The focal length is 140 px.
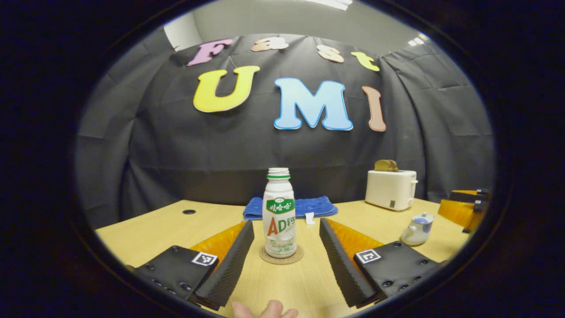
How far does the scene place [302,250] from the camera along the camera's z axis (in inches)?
9.85

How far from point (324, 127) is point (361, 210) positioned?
0.444 meters

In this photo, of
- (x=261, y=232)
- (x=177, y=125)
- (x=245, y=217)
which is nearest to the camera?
(x=261, y=232)

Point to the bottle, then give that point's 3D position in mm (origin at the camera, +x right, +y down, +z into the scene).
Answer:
(279, 213), at (-7, 96, 216)

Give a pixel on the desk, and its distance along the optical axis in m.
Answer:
(212,223), 0.388 m

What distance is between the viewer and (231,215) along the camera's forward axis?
0.469 m

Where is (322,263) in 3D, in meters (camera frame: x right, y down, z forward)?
(0.079, 0.229, 0.202)

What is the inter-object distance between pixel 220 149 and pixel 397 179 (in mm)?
731

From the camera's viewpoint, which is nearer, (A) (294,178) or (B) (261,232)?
(B) (261,232)

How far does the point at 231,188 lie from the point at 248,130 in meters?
0.300

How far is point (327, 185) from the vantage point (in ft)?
2.022

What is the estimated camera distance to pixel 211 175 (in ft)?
1.881

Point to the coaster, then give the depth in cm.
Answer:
(281, 256), 22.1 cm

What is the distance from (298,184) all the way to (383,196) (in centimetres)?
37.4

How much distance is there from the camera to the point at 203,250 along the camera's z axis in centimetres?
7.3

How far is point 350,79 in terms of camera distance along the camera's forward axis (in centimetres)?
65.0

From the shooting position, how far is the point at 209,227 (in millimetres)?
356

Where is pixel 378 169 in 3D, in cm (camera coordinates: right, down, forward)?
(41.7, 4.2, 51.6)

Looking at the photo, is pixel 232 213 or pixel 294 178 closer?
pixel 232 213

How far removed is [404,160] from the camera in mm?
648
